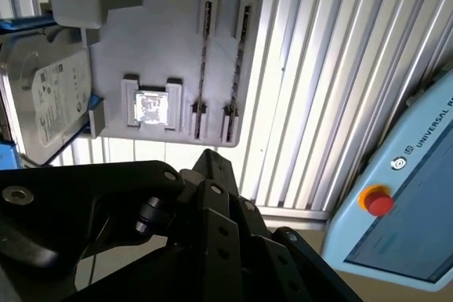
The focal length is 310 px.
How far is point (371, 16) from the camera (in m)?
0.31
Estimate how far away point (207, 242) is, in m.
0.08
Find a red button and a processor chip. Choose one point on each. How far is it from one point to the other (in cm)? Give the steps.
Red button: at (378, 201), depth: about 35.1 cm
Processor chip: at (151, 107), depth: about 33.9 cm
Offset in the image plane: about 27.7 cm
Depth offset = 35.1 - 33.9 = 1.2 cm
Total distance = sqrt(offset in the image plane^2 + depth offset^2) = sqrt(27.7^2 + 1.2^2) = 27.7 cm
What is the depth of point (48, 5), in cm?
27.1
